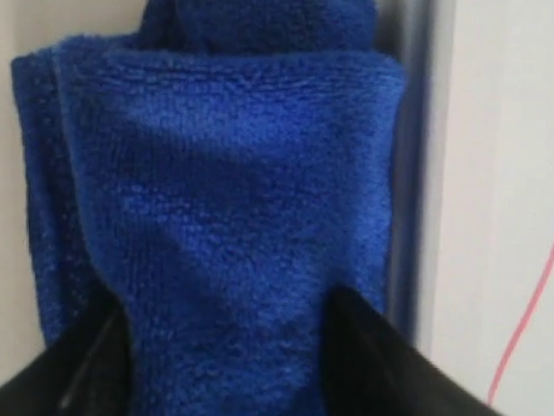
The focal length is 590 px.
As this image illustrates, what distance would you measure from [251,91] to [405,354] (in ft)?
0.157

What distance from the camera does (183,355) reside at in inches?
4.12

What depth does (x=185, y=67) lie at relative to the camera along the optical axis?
0.308 feet

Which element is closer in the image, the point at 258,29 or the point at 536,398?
the point at 258,29

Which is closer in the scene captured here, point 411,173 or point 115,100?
point 115,100

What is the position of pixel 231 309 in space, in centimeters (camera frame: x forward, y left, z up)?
(10.5, 0.8, -1.8)

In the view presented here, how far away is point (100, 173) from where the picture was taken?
99mm

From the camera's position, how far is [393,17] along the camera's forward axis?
0.139 meters

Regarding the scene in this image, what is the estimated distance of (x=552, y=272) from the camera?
0.589 feet

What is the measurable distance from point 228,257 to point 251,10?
45 mm

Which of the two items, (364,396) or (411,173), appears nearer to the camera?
(364,396)

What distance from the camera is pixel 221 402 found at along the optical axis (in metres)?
0.108

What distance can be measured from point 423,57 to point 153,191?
76 millimetres

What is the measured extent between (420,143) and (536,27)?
5.3cm

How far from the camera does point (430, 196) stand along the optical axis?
6.00 inches

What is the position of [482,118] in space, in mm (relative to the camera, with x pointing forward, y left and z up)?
(163, -55, 24)

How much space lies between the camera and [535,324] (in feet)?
0.594

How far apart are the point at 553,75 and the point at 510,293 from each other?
62 mm

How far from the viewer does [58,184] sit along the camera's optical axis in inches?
4.55

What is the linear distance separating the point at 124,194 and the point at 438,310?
0.340ft

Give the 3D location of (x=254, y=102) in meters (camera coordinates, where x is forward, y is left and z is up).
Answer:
(0.098, 0.004, 0.018)
